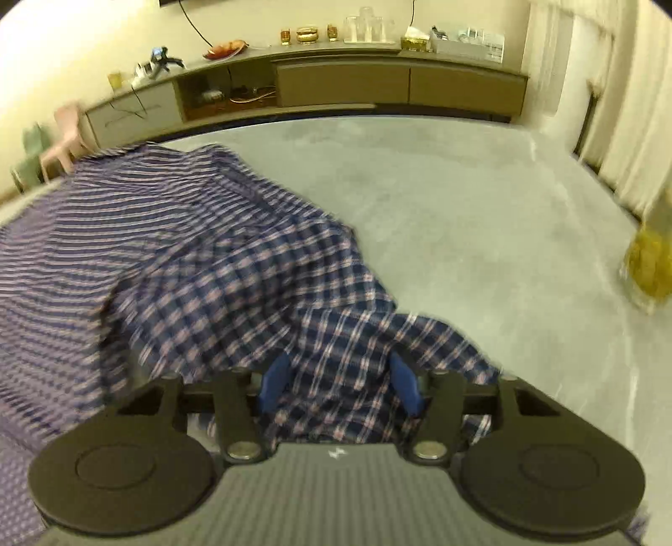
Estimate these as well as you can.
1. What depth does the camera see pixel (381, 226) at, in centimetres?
Roughly 24.0 cm
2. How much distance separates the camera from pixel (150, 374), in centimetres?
Roughly 16.4 cm
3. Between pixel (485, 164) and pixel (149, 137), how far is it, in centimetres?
Roughly 163.1 cm
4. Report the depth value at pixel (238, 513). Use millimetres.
Roughly 45 mm
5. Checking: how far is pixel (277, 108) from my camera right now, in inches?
Roughly 50.0 in
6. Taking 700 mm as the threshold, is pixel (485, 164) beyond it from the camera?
No
